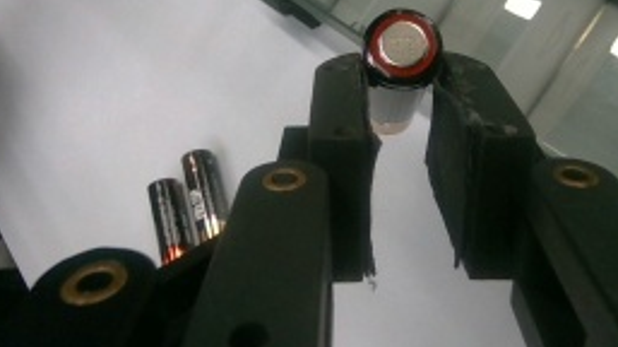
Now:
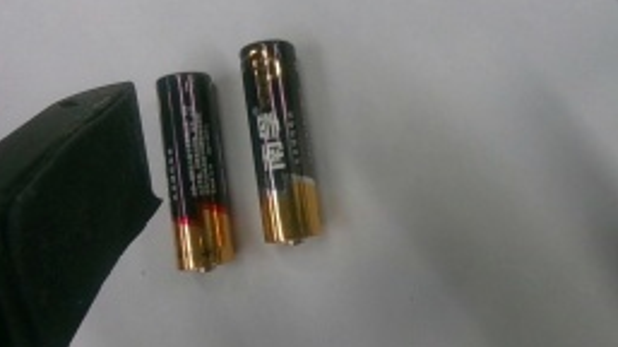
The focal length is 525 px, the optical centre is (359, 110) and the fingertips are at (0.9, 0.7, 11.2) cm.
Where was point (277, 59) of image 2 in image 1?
[198, 159]
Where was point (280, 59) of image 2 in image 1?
[199, 159]
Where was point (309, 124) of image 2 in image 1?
[223, 192]
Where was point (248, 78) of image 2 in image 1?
[186, 173]
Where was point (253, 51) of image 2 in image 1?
[186, 158]
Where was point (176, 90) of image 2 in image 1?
[156, 190]
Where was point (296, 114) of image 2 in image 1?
[211, 187]
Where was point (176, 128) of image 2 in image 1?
[157, 210]
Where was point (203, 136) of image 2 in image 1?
[171, 212]
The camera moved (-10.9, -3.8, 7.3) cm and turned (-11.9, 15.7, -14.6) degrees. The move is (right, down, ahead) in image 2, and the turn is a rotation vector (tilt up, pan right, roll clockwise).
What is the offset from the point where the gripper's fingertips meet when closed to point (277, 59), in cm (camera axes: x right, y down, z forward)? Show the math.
Same point in image 1: (198, 159)
Lens distortion: small
Corrected for the turn = (198, 159) rotated by (11.9, -15.7, 14.6) degrees = (26, -20)
Shift in x = 26 - 277 = -251 px
Pixels from centre = 26 - 359 = -333 px
Depth = (focal length · move right - pixels from centre · move ahead) / shift = (525 · (-10.9) - (-333) · 7.3) / (-251) = (-5722.5 - (-2430.9)) / (-251) = -3291.6 / (-251) = 13.1 cm
Right of the camera = (x - centre x) · depth / focal length = (277 - 359) · 13.1 / 525 = -2.0 cm
Down from the camera = (y - centre y) · depth / focal length = (59 - 110) · 13.1 / 525 = -1.3 cm
Offset = (right, down, depth) - fingertips = (-2.0, -1.3, 13.1) - (0.9, 0.7, 11.2) = (-2.9, -2.0, 1.9) cm
Is that point where the fingertips would close? no
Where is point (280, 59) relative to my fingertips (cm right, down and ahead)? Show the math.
Same point in image 1: (199, 159)
Lens distortion: small
Corrected for the turn = (199, 159) rotated by (11.9, -15.7, 14.6) degrees = (27, -19)
Shift in x = 27 - 280 = -253 px
Pixels from centre = 27 - 359 = -332 px
Depth = (focal length · move right - pixels from centre · move ahead) / shift = (525 · (-10.9) - (-332) · 7.3) / (-253) = (-5722.5 - (-2423.6)) / (-253) = -3298.9 / (-253) = 13.0 cm
Right of the camera = (x - centre x) · depth / focal length = (280 - 359) · 13.0 / 525 = -2.0 cm
Down from the camera = (y - centre y) · depth / focal length = (59 - 110) · 13.0 / 525 = -1.3 cm
Offset = (right, down, depth) - fingertips = (-2.0, -1.3, 13.0) - (0.9, 0.7, 11.2) = (-2.9, -2.0, 1.8) cm
Is that point where the fingertips would close? no
